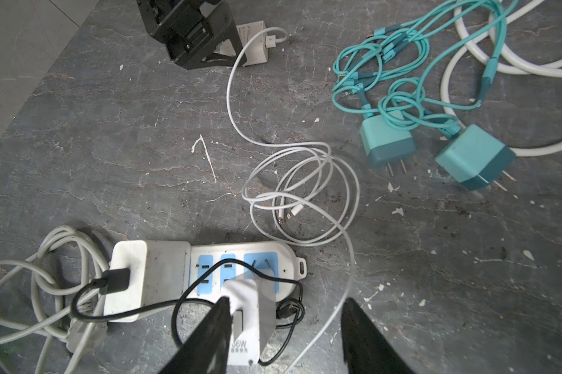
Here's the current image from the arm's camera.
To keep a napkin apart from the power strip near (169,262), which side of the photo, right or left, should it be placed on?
Right
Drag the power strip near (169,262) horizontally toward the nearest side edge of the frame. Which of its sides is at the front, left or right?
Left
